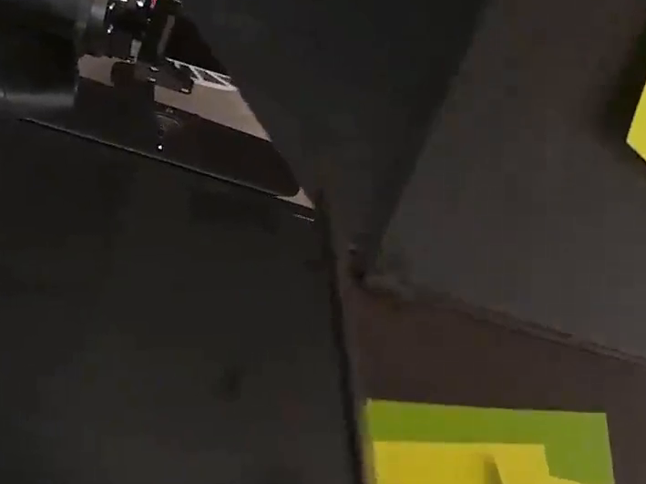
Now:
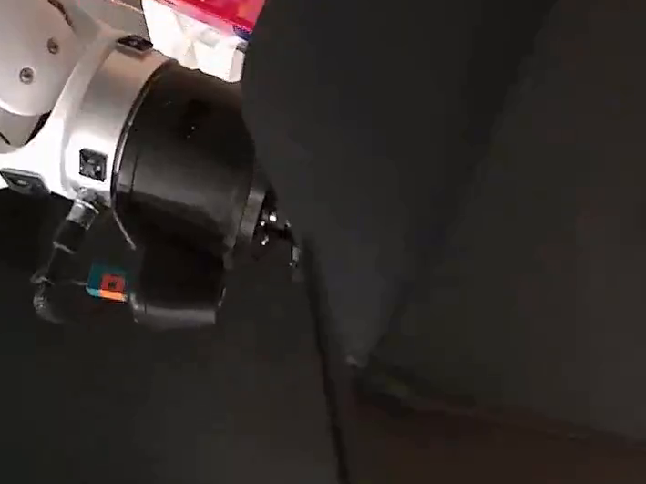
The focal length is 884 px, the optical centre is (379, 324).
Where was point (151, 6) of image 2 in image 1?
out of view
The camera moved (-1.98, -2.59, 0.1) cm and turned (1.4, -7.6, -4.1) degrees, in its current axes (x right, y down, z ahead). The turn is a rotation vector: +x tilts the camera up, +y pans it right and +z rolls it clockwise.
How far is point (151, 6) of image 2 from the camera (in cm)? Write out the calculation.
Same point in image 1: out of view, so can't triangulate
Depth ~ 84.0 cm
